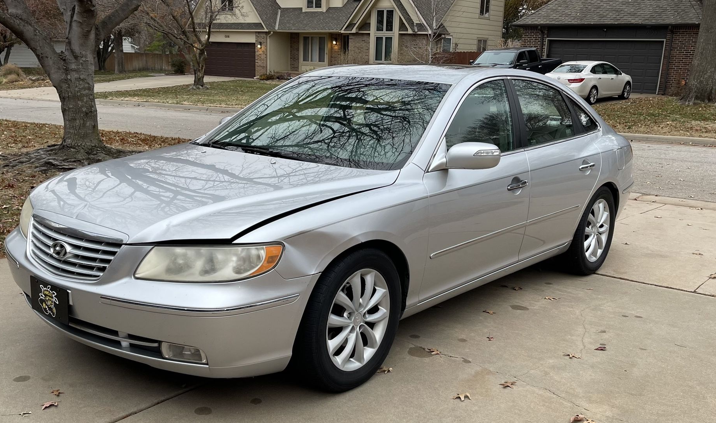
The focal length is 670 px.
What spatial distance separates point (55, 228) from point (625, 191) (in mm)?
4691

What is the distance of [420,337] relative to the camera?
4345 mm

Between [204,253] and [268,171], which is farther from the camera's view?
[268,171]

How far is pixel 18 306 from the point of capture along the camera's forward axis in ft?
15.0

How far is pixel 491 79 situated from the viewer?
4665 mm

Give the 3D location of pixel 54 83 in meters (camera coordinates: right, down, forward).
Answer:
(-4.14, -1.75, 9.23)

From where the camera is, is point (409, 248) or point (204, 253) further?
point (409, 248)

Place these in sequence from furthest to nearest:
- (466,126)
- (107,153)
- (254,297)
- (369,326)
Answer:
(107,153), (466,126), (369,326), (254,297)

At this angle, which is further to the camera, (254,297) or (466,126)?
(466,126)

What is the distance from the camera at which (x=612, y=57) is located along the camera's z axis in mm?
29773

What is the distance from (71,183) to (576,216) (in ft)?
12.0

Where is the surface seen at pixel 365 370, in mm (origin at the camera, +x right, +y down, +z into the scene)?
(41, 852, 3616)

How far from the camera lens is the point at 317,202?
11.0 feet

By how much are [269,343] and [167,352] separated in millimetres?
462

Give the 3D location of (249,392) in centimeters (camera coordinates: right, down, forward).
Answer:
(-57, 95, 354)

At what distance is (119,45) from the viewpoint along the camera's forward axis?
48.8 metres

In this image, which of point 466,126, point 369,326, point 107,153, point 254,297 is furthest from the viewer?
point 107,153

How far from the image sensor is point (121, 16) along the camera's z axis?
9.65 m

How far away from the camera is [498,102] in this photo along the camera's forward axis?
4.66 metres

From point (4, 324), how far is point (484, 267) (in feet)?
10.1

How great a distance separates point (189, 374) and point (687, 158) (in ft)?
39.8

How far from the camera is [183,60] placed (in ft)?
152

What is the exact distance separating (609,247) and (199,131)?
37.5 ft
